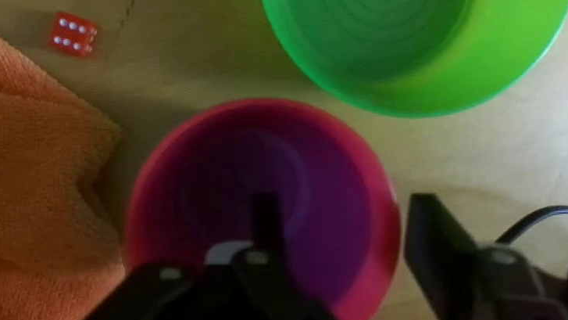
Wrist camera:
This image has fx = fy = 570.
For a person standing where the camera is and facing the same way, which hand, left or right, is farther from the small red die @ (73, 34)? right
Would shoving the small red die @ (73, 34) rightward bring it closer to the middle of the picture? yes
